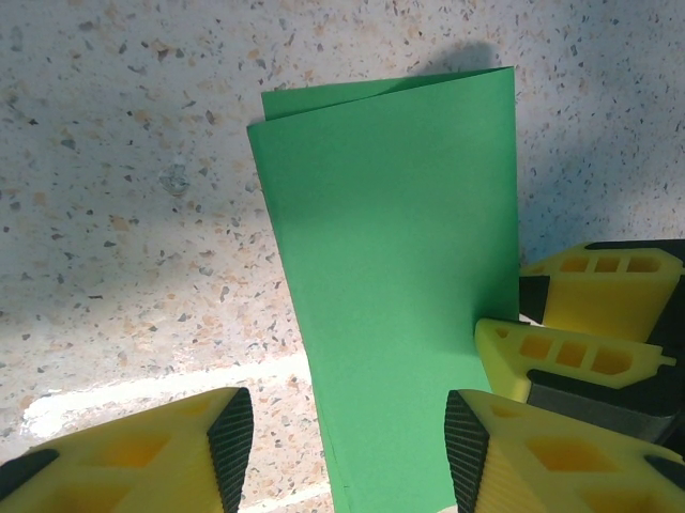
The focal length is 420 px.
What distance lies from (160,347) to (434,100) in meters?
0.120

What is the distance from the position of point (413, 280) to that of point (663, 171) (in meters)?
0.170

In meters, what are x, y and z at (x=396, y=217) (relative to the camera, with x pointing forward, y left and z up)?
(0.151, -0.020, 0.014)

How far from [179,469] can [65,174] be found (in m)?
0.081

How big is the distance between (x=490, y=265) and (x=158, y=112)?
0.450 ft

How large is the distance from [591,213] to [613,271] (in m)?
0.051

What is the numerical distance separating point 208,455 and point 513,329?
123mm

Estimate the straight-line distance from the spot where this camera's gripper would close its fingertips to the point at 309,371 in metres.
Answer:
0.059

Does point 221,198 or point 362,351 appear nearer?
point 221,198

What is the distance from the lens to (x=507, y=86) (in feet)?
0.514

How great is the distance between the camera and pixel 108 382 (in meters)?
0.119

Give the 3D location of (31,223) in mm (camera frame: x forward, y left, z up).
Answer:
(102, 77, 8)

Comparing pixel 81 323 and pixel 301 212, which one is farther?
pixel 301 212

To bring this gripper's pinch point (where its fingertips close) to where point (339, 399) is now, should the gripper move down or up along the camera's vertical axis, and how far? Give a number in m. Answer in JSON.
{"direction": "down", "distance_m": 0.021}

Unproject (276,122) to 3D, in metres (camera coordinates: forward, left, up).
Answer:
(0.123, 0.019, 0.039)

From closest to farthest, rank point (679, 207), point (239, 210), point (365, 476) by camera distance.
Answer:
point (239, 210) → point (365, 476) → point (679, 207)

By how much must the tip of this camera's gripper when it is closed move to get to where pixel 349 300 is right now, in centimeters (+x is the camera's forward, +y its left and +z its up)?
(5.7, -0.1, 1.8)

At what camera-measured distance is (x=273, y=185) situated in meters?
0.127

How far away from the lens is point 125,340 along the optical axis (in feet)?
0.389

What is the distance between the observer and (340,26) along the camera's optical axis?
0.125 metres

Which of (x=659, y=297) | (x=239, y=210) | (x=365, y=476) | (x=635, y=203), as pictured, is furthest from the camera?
(x=635, y=203)

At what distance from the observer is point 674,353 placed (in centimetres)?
12.1

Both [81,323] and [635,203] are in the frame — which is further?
[635,203]

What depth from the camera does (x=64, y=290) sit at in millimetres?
109

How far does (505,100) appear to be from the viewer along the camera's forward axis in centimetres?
16.0

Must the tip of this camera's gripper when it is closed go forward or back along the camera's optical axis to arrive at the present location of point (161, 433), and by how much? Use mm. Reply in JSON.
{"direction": "back", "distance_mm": 23}

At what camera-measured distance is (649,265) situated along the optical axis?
0.155 metres
